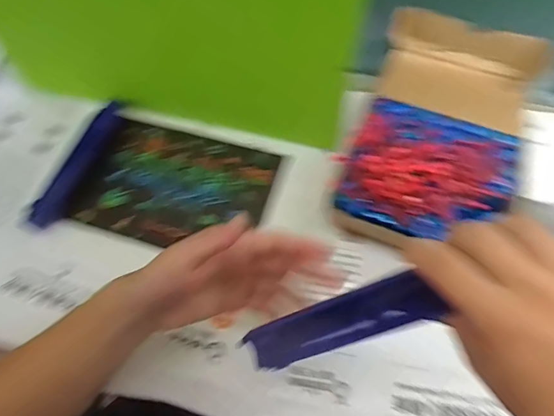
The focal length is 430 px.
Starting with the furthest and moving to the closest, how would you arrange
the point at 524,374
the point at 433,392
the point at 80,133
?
the point at 80,133
the point at 433,392
the point at 524,374

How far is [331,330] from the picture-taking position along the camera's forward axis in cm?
27.7

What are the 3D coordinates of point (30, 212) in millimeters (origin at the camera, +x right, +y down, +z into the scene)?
(-250, 4, 445)

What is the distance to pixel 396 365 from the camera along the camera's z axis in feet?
1.257

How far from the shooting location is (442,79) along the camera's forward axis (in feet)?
1.576

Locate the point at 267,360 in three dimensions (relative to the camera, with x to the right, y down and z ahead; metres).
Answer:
(-0.006, 0.099, 0.283)

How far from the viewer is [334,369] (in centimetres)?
38.5

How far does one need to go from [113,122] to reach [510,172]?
1.397 feet

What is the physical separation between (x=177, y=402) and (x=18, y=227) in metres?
0.238

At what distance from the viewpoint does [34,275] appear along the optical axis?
425 mm

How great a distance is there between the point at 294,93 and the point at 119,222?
26.8cm

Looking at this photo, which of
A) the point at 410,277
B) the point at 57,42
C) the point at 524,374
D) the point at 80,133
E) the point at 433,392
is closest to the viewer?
the point at 524,374

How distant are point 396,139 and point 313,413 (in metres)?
0.263

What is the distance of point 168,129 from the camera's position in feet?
1.619

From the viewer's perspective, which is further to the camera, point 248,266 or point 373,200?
point 373,200

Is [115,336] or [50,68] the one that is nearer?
[115,336]

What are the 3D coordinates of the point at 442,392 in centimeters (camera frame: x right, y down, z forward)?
(14.5, 16.1, 37.5)

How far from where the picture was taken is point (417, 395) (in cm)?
37.5

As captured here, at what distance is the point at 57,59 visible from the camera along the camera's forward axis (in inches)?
34.06

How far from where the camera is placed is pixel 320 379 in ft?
1.258

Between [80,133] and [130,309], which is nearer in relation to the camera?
[130,309]

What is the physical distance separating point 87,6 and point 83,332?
669 mm

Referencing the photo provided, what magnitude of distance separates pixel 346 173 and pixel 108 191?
0.254m
